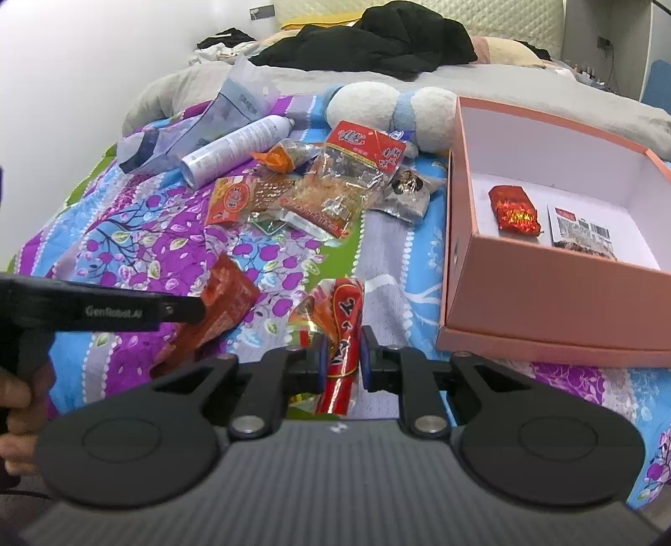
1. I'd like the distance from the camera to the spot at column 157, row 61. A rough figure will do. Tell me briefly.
Looks like 116 cm.
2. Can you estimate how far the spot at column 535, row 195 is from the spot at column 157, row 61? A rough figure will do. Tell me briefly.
Around 173 cm, point to point.
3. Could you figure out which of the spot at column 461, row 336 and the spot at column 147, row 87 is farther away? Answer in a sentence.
I think the spot at column 147, row 87.
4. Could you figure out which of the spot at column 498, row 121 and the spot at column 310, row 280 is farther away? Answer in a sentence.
The spot at column 498, row 121 is more distant.
